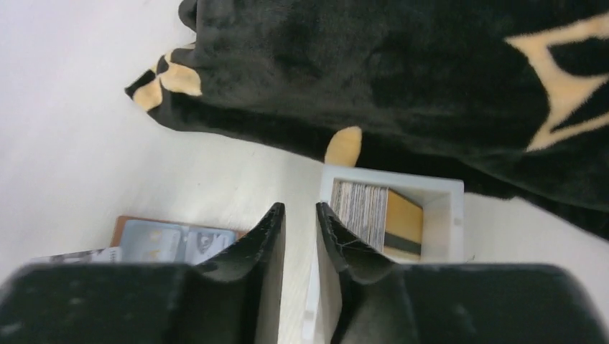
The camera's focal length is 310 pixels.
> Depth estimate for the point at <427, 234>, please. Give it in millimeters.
270 mm or so.
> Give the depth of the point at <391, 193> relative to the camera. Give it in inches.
It's 10.4 in away.
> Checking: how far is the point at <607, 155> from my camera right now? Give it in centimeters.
Looks like 23.2 cm.
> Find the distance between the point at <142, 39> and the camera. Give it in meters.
Estimated at 0.403 m.
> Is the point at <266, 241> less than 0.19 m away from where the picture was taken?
Yes.
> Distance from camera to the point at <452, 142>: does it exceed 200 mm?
Yes.
